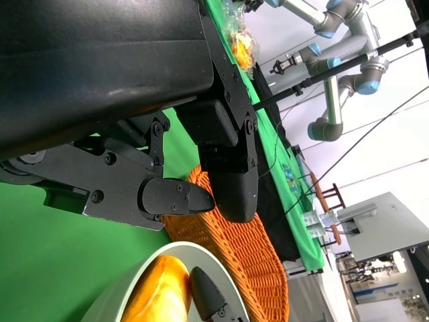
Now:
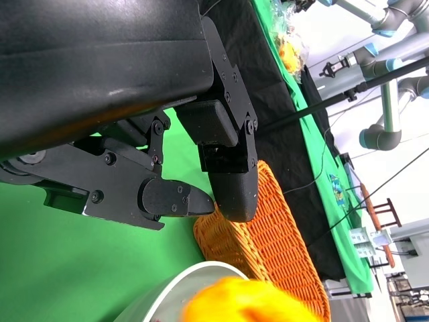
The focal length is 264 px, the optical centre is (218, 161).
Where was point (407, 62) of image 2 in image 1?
[345, 60]
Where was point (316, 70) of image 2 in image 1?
[266, 68]
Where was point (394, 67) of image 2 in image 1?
[334, 65]
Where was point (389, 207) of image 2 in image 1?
[334, 191]
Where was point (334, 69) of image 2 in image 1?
[282, 66]
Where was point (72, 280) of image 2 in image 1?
[48, 262]
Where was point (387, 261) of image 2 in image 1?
[334, 239]
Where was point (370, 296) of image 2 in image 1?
[322, 271]
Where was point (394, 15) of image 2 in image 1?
[332, 18]
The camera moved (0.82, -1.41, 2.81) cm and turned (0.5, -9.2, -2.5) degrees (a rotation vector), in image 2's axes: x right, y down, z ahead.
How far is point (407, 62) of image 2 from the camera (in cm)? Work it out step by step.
Same point in image 1: (345, 60)
Lens distortion: small
Corrected for the turn = (345, 60) rotated by (-0.5, 9.2, 2.5) degrees = (406, 60)
Disparity in y = 60 - 62 = -2 px, too small to triangulate
Depth ≈ 135.4 cm
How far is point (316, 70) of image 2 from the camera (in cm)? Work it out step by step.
Same point in image 1: (266, 68)
Lens distortion: small
Corrected for the turn = (266, 68) rotated by (-0.5, 9.2, 2.5) degrees = (316, 70)
Disparity in x = 316 - 316 = 0 px, too small to triangulate
Depth ≈ 132.9 cm
